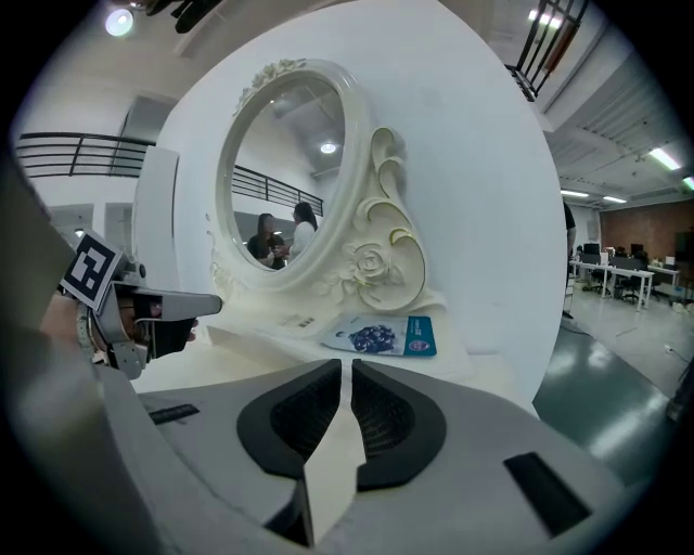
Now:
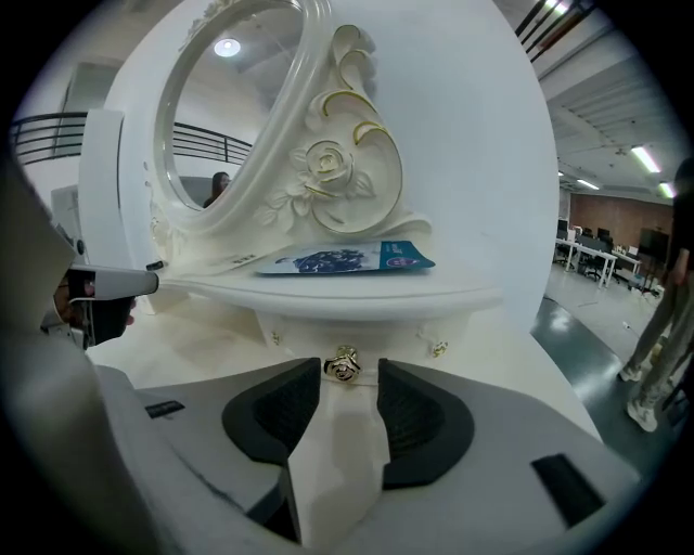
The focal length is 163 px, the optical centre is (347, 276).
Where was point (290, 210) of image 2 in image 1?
[340, 288]
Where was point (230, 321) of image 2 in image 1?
[286, 363]
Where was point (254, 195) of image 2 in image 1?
[313, 273]
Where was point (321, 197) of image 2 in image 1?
[365, 285]
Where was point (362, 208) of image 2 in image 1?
[395, 293]
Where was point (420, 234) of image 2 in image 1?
[438, 312]
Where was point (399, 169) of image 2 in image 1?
[423, 267]
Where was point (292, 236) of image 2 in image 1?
[341, 306]
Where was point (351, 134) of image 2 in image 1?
[388, 238]
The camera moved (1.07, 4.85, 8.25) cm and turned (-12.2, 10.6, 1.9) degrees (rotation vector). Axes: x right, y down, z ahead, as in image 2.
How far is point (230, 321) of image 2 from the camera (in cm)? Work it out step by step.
In image 1: (286, 363)
Lens distortion: too large to triangulate
Depth by eye ≈ 23.1 cm
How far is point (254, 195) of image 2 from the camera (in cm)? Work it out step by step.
In image 1: (313, 273)
Lens distortion: too large to triangulate
Depth by eye ≈ 19.7 cm
